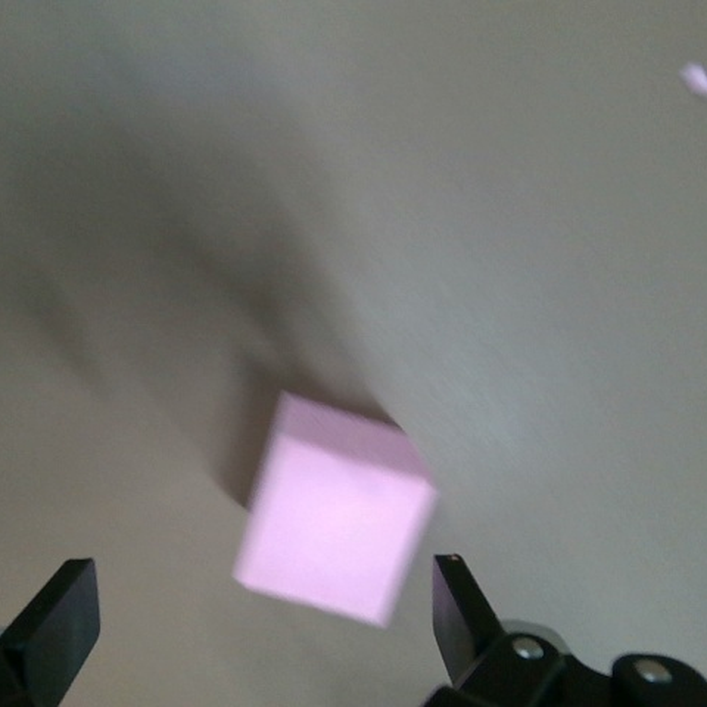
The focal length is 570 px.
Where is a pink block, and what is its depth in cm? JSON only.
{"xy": [345, 492], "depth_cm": 21.2}
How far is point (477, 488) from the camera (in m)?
0.28
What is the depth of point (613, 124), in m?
0.24
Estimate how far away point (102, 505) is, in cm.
27.7
